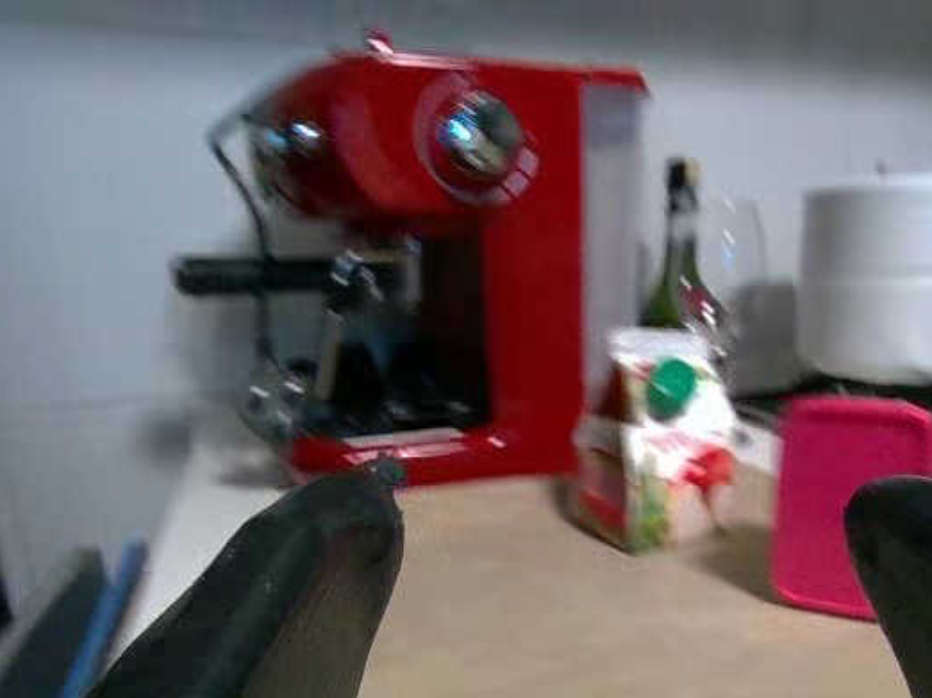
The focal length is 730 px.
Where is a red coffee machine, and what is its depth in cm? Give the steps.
Location: (475, 182)
Endpoints: (383, 455), (438, 55)
Size in the image = √((438 − 383)² + (455 − 55)²) = 404 px
Actual size ≈ 24.7 cm
Depth = focal length × actual size / size in the image = 730 × 24.7 / 404 = 44.6 cm
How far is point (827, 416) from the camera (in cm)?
30.7
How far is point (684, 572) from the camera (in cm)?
36.6
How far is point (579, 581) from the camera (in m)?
0.356
